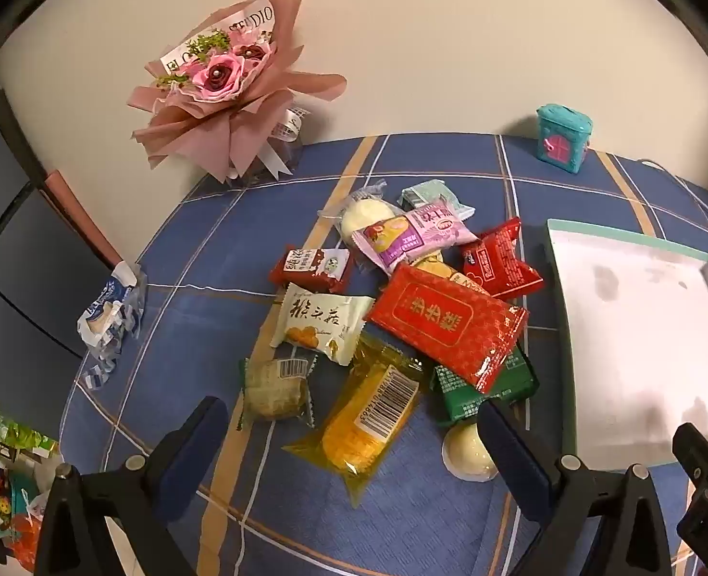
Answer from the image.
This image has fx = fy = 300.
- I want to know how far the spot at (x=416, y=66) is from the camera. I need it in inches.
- 14.9 inches
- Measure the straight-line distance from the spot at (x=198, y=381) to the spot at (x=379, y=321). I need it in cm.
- 19.6 centimeters
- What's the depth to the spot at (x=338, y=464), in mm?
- 158 millimeters
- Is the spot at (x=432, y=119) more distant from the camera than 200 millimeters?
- yes
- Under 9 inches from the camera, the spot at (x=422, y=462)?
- yes
